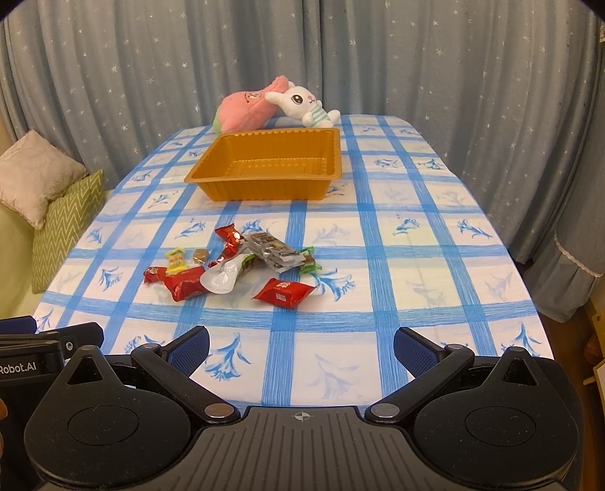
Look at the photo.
- further back: pixel <520, 227> or pixel <512, 316>: pixel <520, 227>
- pixel <487, 410> camera depth (centimeters): 4.9
- pixel <512, 316> ↔ pixel <303, 258> distance (centimeters): 28.8
- pixel <303, 258> z-depth (centimeters): 36.2
- more distant of pixel <335, 312> / pixel <383, 456>: pixel <335, 312>
- pixel <137, 172> depth value (centimeters): 65.1
